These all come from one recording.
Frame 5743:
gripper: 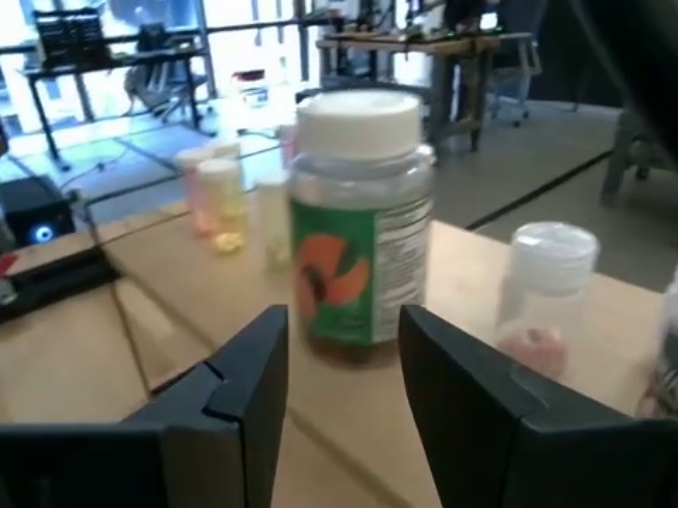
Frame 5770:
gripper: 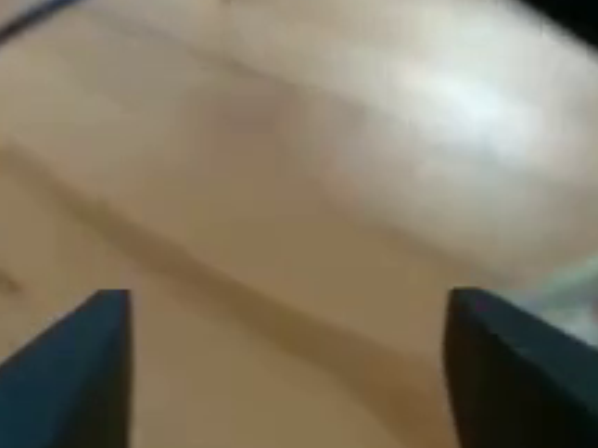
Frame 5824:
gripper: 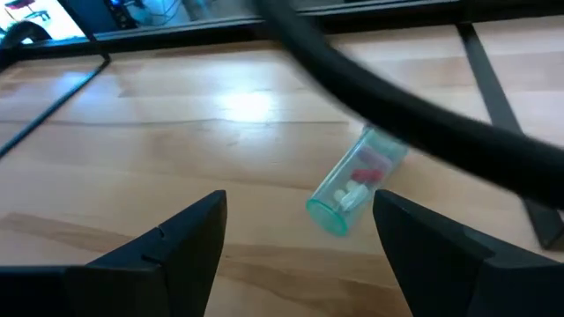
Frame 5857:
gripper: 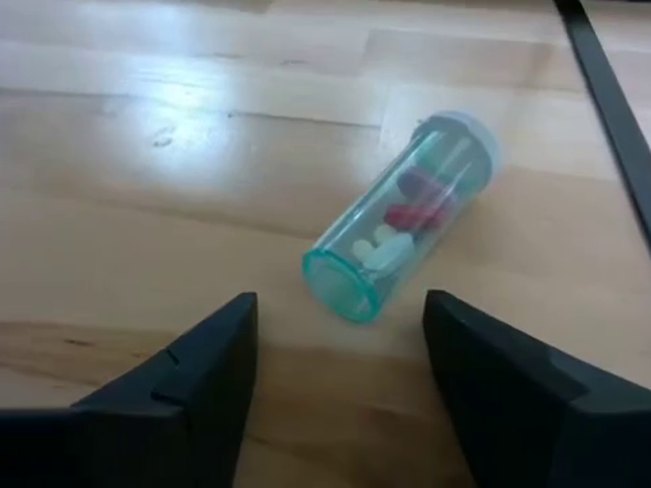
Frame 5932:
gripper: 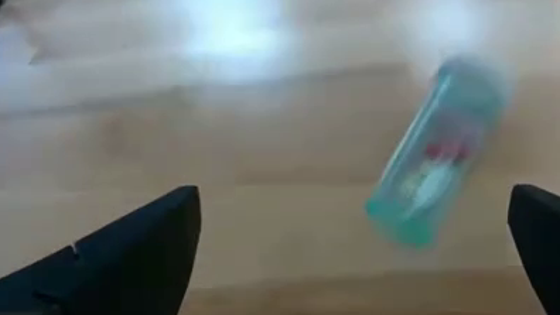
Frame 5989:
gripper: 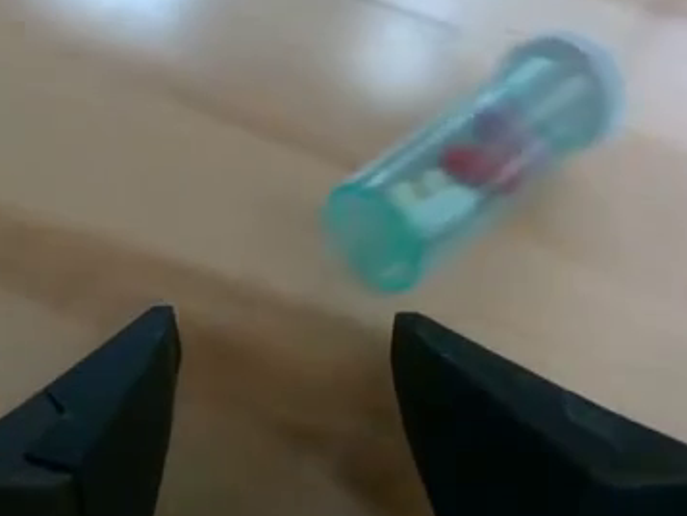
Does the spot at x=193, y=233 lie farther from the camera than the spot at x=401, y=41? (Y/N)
N
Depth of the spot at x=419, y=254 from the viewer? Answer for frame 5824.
0.08 m
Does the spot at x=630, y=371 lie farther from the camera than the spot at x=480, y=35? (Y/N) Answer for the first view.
N
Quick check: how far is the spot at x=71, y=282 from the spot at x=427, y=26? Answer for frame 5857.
0.17 m
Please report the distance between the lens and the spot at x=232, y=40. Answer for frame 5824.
0.31 m
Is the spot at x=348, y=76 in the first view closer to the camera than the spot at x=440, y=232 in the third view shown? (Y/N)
N
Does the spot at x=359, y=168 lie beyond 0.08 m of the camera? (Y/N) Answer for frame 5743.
Y
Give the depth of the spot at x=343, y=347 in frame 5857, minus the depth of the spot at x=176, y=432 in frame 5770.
-0.15 m
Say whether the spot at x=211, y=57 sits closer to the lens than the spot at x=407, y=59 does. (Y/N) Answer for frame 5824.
N
